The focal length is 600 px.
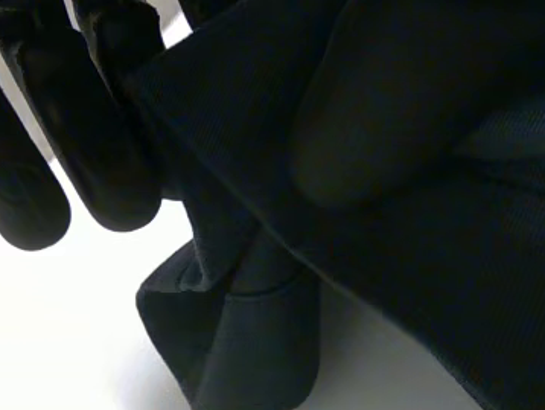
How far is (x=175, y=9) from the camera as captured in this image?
0.566 metres

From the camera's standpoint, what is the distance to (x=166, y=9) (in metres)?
0.562

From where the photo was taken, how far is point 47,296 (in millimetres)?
336

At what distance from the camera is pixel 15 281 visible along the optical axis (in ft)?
1.223
